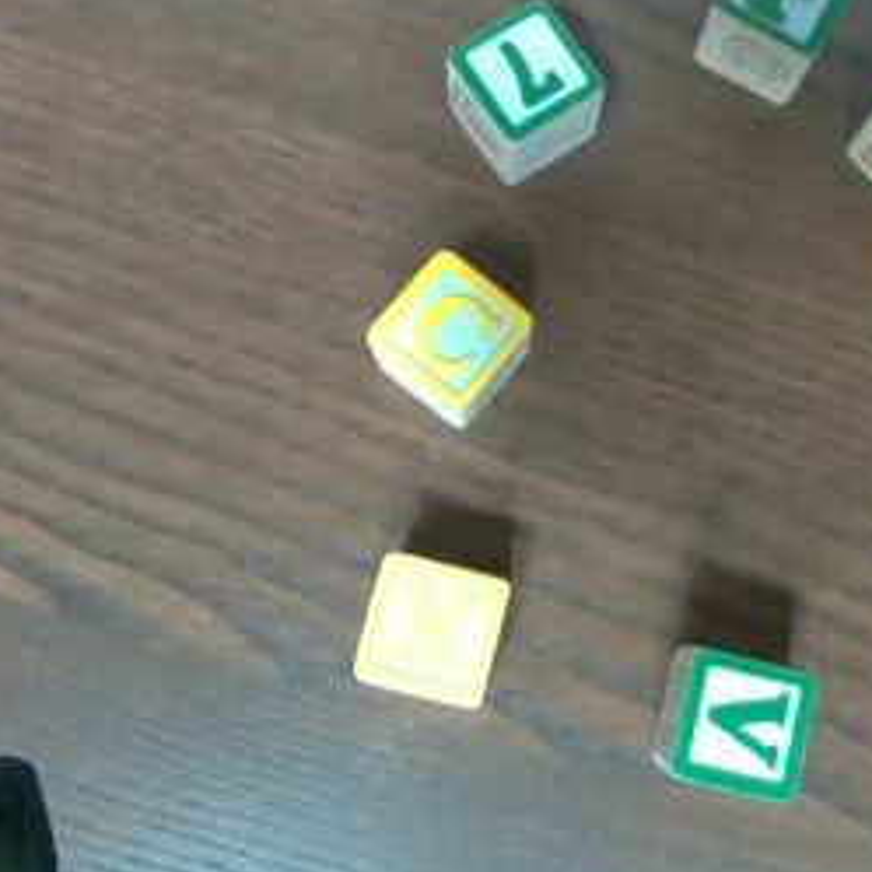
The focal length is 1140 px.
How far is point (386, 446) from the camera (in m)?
0.30
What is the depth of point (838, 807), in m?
0.29
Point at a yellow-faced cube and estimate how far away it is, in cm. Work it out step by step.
Location: (453, 334)
Endpoints: (399, 297), (507, 381)
Apparent size = sqrt((507 - 399)**2 + (381 - 297)**2) = 137 px
True size ~ 3.3 cm
Depth = focal length * true size / apparent size = 1140 * 3.3 / 137 = 27.5 cm
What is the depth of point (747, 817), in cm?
29.1
